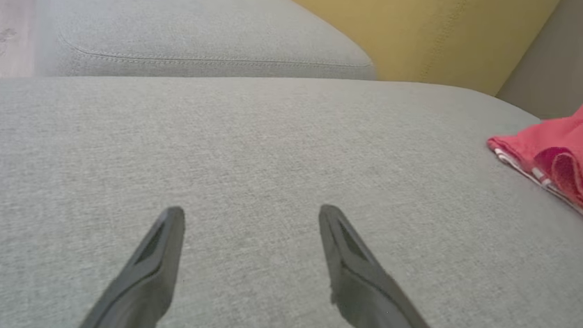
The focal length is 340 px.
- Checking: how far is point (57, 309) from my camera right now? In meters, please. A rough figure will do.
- 0.10 meters
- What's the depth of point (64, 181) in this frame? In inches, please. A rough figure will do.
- 6 inches
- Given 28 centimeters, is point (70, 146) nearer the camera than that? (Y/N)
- Y
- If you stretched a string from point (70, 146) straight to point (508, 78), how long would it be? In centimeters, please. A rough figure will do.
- 94 centimeters
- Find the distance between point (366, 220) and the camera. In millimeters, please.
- 190 millimeters
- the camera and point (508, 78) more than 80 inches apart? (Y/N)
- N
